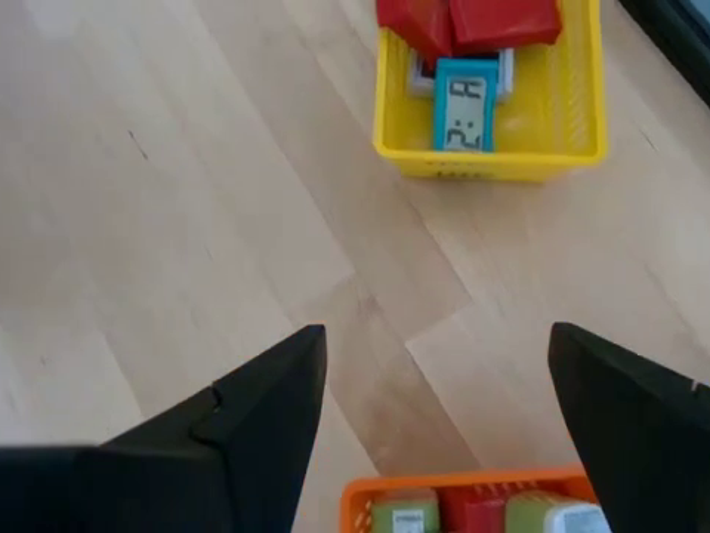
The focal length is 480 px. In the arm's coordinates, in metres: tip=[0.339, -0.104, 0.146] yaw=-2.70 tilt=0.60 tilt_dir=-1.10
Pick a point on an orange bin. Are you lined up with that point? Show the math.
Orange bin: pixel (559, 480)
Going straight down, the gripper lands at: (424, 367)
Gap right in the picture ≈ 0.056 m
Gap up in the picture ≈ -0.050 m
Picture right, in the arm's axes = (cos(yaw), sin(yaw)) = (cos(-2.70), sin(-2.70)) = (-0.904, -0.427)
Picture up, in the arm's axes = (-sin(yaw), cos(yaw)) = (0.427, -0.904)
Move = gap right × picture right + gap up × picture up = 0.056 × (-0.904, -0.427) + (-0.050) × (0.427, -0.904) = (-0.072, 0.021) m
Goal = tip + move = (0.339, -0.104) + (-0.072, 0.021) = (0.267, -0.083) m
Distance to move = √((-0.072)² + 0.021²) = 0.075 m
Lined up (within 0.02 m)? 0.075 ≥ 0.02, so no
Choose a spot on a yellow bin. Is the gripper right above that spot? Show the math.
Yellow bin: pixel (550, 132)
Going straight down, the gripper lands at: (424, 367)
Gap right in the picture ≈ 0.077 m
Gap up in the picture ≈ 0.136 m
Picture right, in the arm's axes = (cos(yaw), sin(yaw)) = (cos(-2.70), sin(-2.70)) = (-0.904, -0.427)
Picture up, in the arm's axes = (-sin(yaw), cos(yaw)) = (0.427, -0.904)
Move = gap right × picture right + gap up × picture up = 0.077 × (-0.904, -0.427) + 0.136 × (0.427, -0.904) = (-0.012, -0.156) m
Goal = tip + move = (0.339, -0.104) + (-0.012, -0.156) = (0.327, -0.260) m
Distance to move = √((-0.012)² + (-0.156)²) = 0.156 m
Lined up (within 0.02 m)? 0.156 ≥ 0.02, so no
